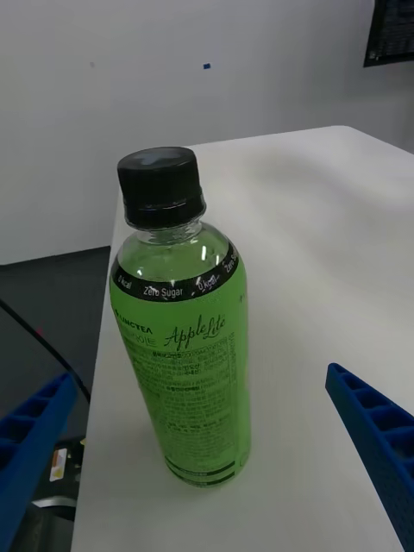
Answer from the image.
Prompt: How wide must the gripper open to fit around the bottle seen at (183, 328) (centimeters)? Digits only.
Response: 5.8

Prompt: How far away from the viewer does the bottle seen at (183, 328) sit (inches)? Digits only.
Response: 5.2

